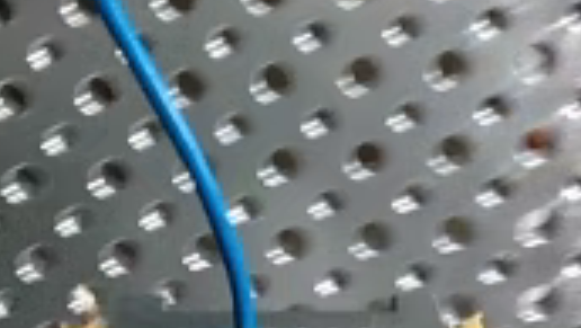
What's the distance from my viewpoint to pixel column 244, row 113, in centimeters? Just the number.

23.4

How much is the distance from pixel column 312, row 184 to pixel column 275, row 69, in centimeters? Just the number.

2.8

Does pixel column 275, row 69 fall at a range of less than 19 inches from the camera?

yep

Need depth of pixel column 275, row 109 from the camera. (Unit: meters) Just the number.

0.234

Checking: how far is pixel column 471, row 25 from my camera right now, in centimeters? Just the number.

23.2

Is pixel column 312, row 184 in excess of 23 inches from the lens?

nope

